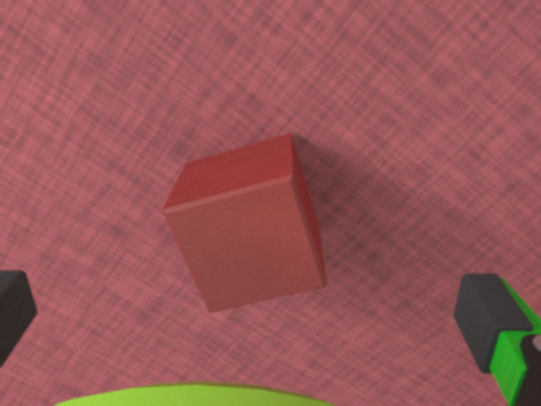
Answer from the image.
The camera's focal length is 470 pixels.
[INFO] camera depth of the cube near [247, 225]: 14.5 cm
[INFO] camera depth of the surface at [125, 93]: 17.0 cm
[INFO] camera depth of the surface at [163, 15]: 15.8 cm
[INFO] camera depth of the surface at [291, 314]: 21.3 cm
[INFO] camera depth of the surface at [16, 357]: 22.9 cm
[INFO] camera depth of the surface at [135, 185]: 18.6 cm
